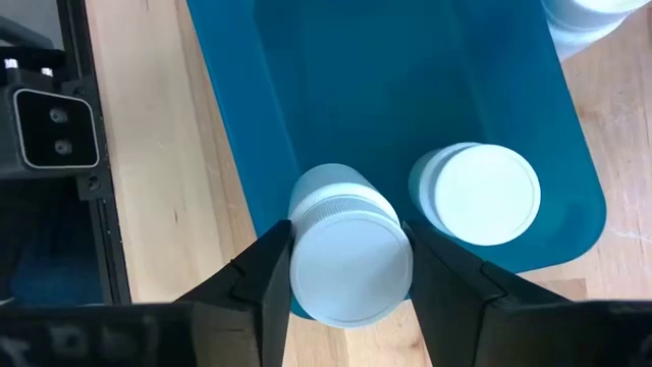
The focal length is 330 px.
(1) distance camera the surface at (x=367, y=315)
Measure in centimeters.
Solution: It's about 9.3 centimeters away.
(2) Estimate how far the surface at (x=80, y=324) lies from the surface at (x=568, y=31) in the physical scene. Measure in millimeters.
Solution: Approximately 164 millimeters.
